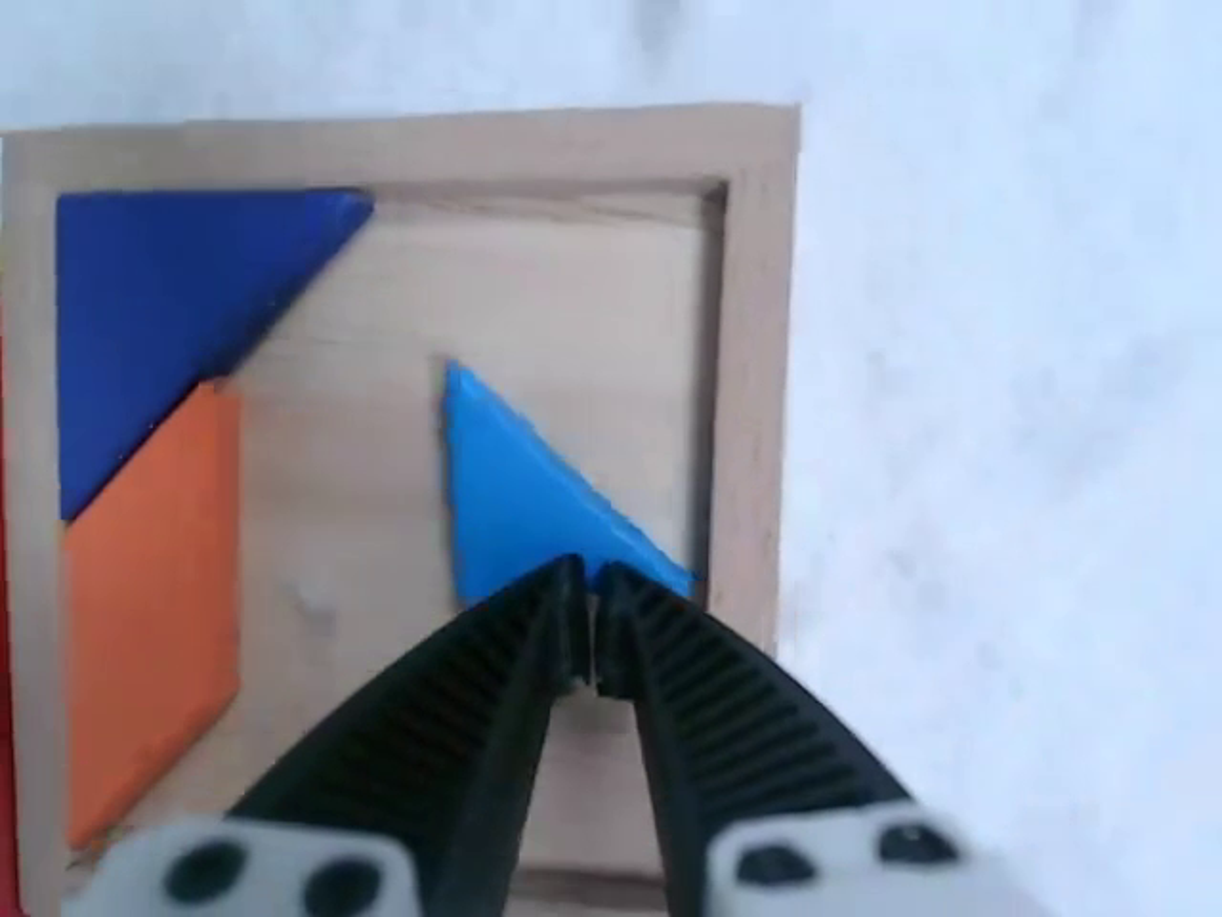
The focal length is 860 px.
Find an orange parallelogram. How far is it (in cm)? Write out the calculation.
Pixel: (144, 612)
Endpoints: (67, 616), (239, 616)
Size in pixels = 239 - 67 = 172 px
True size ≈ 2.7 cm
Distance = focal length × true size / size in pixels = 860 × 2.7 / 172 = 13.5 cm
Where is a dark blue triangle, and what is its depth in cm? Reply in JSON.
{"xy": [174, 295], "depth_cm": 13.4}
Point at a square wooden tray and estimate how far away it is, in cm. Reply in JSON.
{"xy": [755, 383], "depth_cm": 12.7}
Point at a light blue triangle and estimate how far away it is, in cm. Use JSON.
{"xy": [518, 488], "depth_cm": 13.2}
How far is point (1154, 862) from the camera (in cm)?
12.8
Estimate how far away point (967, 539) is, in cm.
12.8
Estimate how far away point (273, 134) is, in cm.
13.2
